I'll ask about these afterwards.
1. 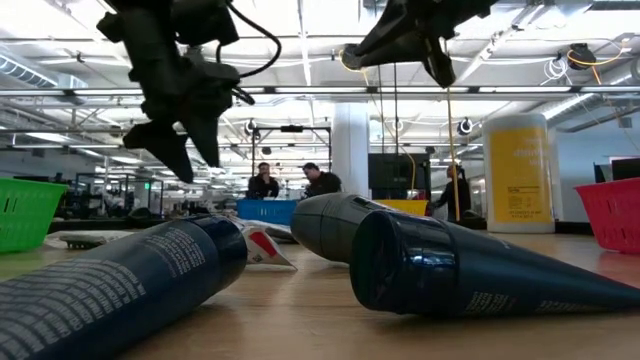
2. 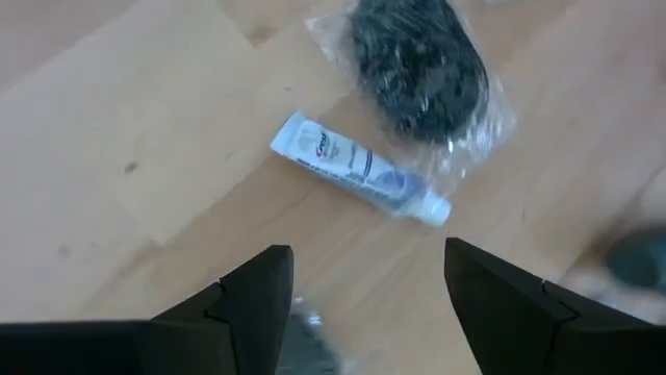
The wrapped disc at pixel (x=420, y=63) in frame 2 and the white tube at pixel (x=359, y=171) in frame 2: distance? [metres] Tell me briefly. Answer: Roughly 0.08 metres.
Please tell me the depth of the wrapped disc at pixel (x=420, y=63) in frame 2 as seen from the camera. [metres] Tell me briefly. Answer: About 0.19 metres from the camera.
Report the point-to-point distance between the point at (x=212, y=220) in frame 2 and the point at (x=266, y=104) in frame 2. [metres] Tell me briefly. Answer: Around 0.06 metres, point to point.
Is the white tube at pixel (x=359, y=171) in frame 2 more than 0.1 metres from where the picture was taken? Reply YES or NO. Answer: YES.
